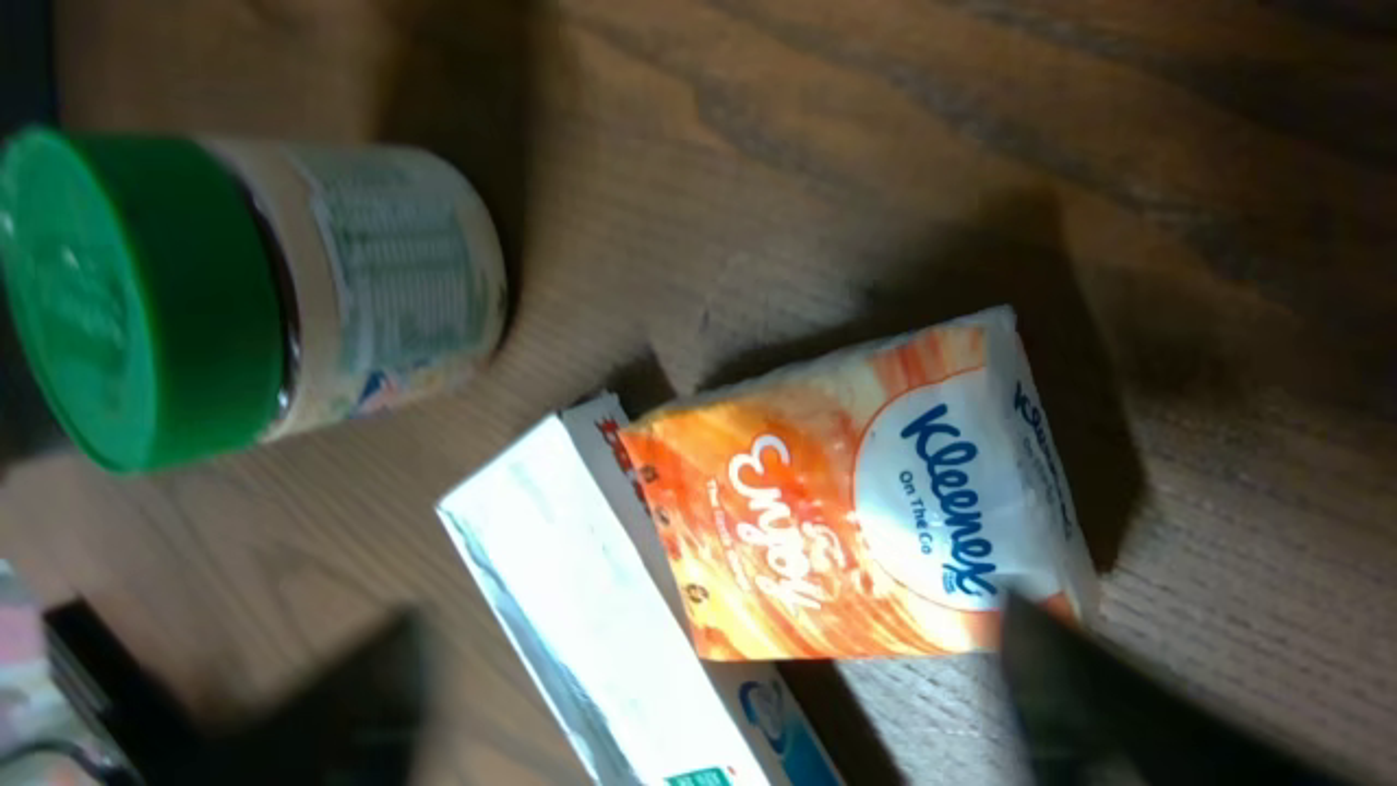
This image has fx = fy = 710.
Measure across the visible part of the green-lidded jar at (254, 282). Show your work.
Physical size ≈ 6.4 cm
Endpoints: (254, 140), (254, 444)
Size in pixels = 444 - 140 = 304 px
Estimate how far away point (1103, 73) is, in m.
0.107
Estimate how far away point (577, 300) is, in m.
0.175
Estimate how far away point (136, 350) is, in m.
0.129
